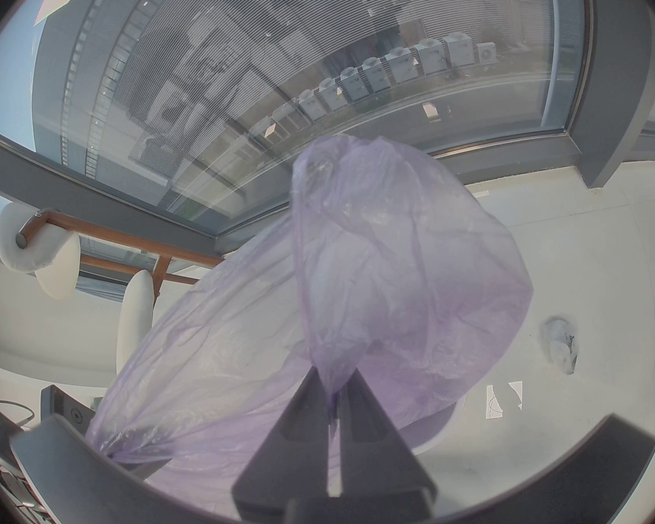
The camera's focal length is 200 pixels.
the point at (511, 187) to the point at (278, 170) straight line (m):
0.637
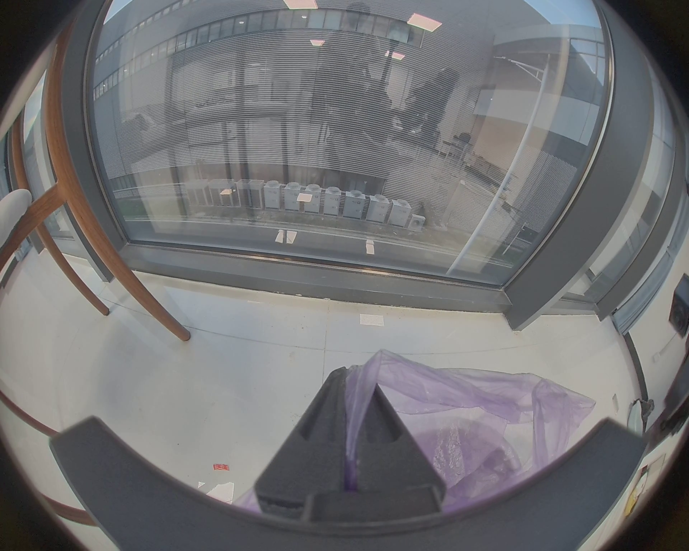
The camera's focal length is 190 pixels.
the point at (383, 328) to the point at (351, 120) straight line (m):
0.451
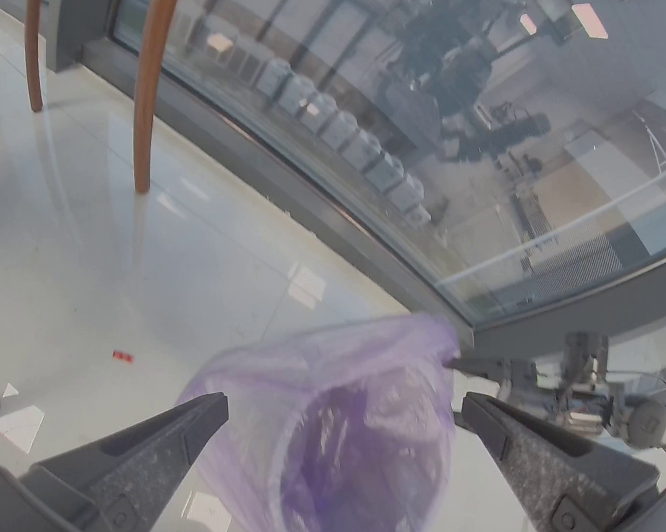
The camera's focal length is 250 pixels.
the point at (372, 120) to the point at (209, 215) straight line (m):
0.350
